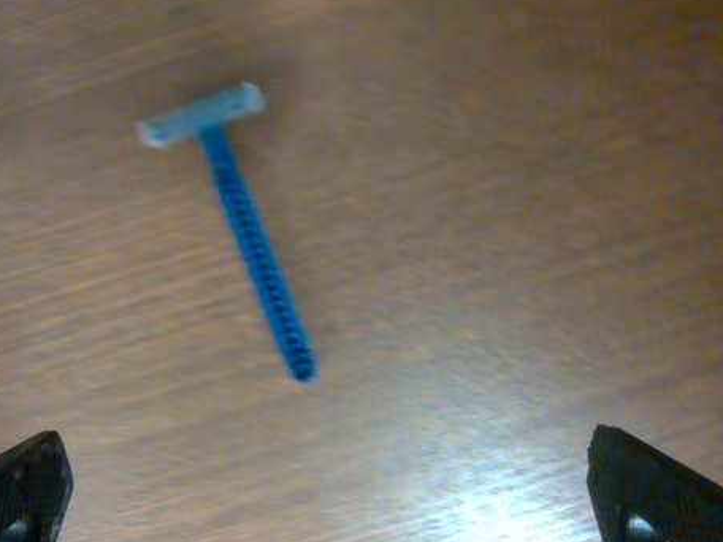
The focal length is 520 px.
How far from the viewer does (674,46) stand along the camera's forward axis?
0.224 meters

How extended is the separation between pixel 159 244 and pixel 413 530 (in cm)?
16.0

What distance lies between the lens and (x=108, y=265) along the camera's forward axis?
20.2 cm

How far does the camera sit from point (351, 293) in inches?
8.39

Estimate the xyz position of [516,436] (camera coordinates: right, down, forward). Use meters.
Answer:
(0.065, 0.070, 0.223)

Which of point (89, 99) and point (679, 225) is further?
point (679, 225)

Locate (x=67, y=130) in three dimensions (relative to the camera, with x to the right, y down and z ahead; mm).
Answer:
(-119, -57, 198)

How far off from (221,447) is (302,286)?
0.076 metres

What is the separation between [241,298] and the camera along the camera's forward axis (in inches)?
8.19

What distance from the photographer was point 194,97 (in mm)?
203

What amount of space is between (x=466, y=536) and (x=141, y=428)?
5.71 inches

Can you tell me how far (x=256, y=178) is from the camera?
0.678ft

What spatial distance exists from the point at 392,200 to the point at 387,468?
112 mm

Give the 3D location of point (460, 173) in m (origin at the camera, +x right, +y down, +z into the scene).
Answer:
(0.040, -0.040, 0.216)

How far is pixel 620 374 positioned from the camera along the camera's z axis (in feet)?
0.745

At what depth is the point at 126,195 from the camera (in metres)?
0.201

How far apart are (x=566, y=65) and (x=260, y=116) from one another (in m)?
0.128

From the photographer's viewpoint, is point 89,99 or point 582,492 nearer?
point 89,99

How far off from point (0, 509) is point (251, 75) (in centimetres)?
17.5

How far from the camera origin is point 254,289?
0.208 m
